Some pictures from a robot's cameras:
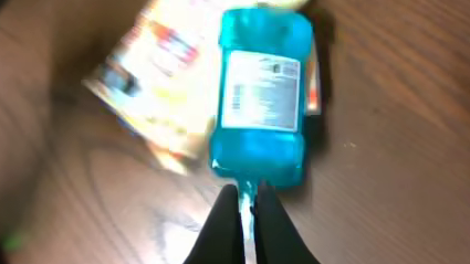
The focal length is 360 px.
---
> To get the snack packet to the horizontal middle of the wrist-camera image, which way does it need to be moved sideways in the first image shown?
right
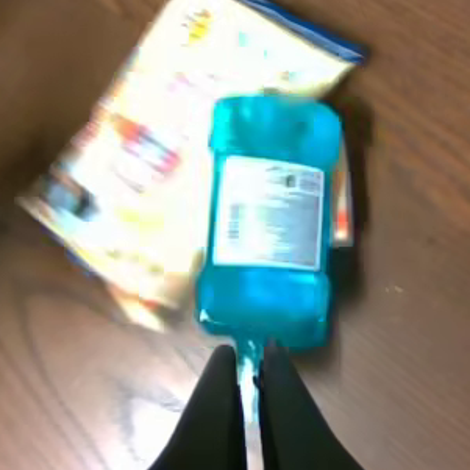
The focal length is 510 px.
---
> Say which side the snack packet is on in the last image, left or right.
left
